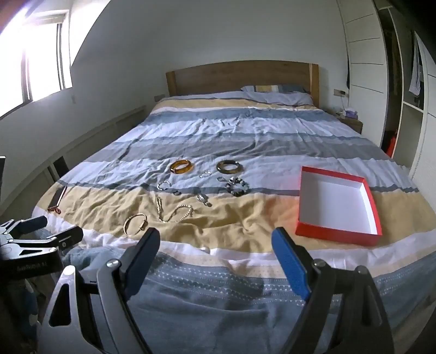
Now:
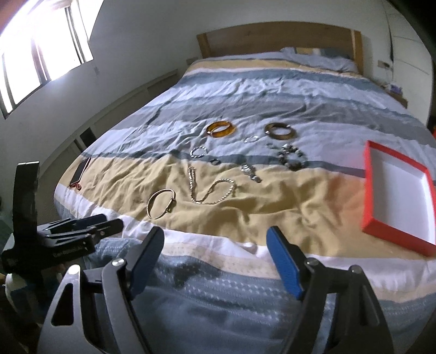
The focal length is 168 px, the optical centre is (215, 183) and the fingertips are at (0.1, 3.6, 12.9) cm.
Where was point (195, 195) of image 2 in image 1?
[162, 217]
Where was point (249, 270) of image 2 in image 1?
[203, 262]
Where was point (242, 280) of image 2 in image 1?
[199, 268]
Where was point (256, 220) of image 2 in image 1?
[208, 232]
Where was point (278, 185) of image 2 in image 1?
[224, 208]
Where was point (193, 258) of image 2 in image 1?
[163, 253]
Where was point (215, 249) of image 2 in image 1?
[179, 251]
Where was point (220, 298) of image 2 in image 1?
[183, 278]
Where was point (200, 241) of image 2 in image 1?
[168, 245]
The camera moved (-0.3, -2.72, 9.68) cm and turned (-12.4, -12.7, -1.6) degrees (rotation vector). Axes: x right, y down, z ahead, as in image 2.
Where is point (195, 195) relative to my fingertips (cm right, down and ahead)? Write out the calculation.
In image 1: (162, 217)
Lens distortion: too large to triangulate
Depth ≈ 30.0 cm
Right of the camera ≈ -3.6 cm
Down from the camera ≈ 2.3 cm
From the fingertips = (right, down, depth) − fingertips = (-3.6, 2.3, 30.0) − (0.1, 3.6, 12.9) = (-3.7, -1.3, 17.1) cm
Between the fingers? no
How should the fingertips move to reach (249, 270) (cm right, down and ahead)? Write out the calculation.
In image 1: (203, 262)
Lens distortion: large, but it mostly cancels out here
Corrected for the turn = (203, 262) rotated by (12.4, 12.7, 1.6) degrees = (239, 222)
Parallax in y = 222 − 270 = -48 px
Pixels from centre = 222 − 183 = 39 px
Depth = (focal length × move down − pixels from centre × move ahead) / parallax = (168 × (-2.72) − 39 × 9.68) / (-48) = (-456.96 − 377.52) / (-48) = -834.48 / (-48) = 17.4 cm
Right of the camera ≈ 4.0 cm
Down from the camera ≈ 10.3 cm
From the fingertips = (right, down, depth) − fingertips = (4.0, 10.3, 17.4) − (0.1, 3.6, 12.9) = (3.9, 6.7, 4.5) cm
Between the fingers? no
